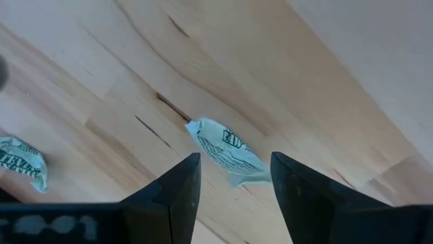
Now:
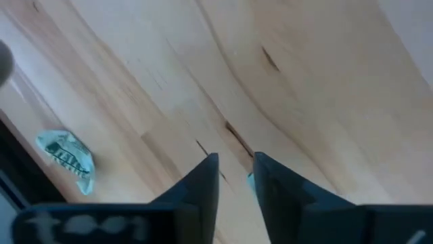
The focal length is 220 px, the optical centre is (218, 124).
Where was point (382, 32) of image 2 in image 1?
out of view
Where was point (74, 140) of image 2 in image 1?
[19, 144]
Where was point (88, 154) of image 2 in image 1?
[38, 154]
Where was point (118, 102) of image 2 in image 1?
[54, 96]
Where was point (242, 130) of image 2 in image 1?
[172, 97]
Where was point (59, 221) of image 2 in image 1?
on the gripper
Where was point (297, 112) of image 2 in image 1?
[213, 70]
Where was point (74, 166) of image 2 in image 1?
[24, 168]
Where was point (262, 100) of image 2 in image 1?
[182, 65]
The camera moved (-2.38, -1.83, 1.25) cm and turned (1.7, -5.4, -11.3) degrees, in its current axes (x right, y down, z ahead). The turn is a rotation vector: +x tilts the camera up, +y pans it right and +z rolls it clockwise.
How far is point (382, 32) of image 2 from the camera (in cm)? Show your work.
Match in image 1: out of view, so can't triangulate
Estimated depth ~ 8.6 cm
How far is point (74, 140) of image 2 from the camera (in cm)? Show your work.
Match in image 1: (19, 144)
Lens distortion: small
Corrected for the turn = (19, 144) rotated by (-1.7, 5.4, 11.3) degrees = (53, 114)
Disparity in y = 114 - 140 = -26 px
Pixels from centre = 114 - 124 = -10 px
Depth = (focal length * move down - pixels from centre * move ahead) / disparity = (220 * (-1.83) - (-10) * 1.25) / (-26) = (-402.6 - (-12.5)) / (-26) = -390.1 / (-26) = 15.0 cm
